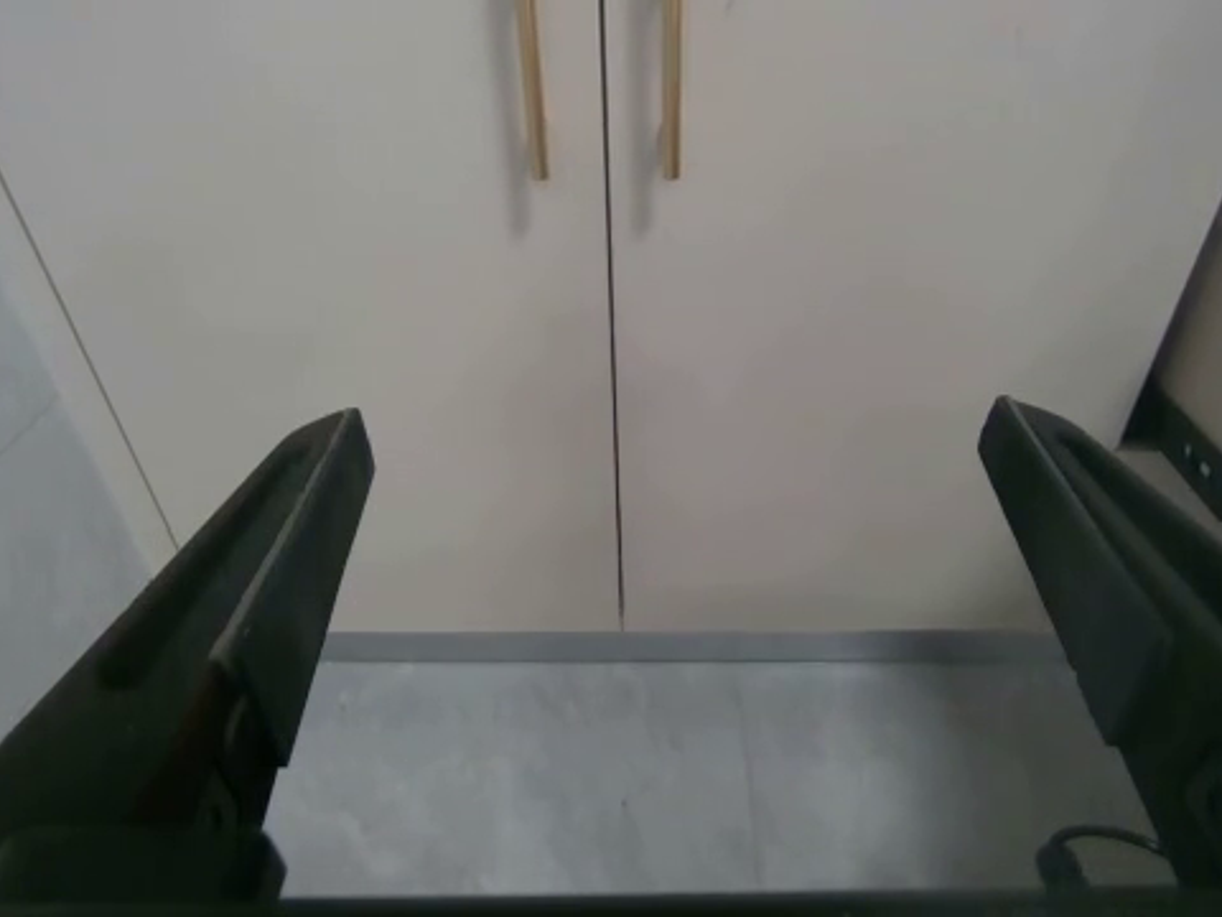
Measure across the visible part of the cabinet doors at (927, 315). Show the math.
Real size ≈ 39.2 cm
Opposite edges: (617, 315), (1169, 315)
Size in the image = 1169 − 617 = 552 px
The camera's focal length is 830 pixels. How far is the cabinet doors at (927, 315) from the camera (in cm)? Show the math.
Depth = focal length × real size ÷ size in the image = 830 × 39.2 ÷ 552 = 58.9 cm
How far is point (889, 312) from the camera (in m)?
0.59
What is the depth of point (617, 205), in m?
0.54
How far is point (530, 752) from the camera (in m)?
0.82
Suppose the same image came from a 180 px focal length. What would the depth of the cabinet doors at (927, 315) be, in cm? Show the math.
Depth = focal length × real size ÷ size in the image = 180 × 39.2 ÷ 552 = 12.8 cm
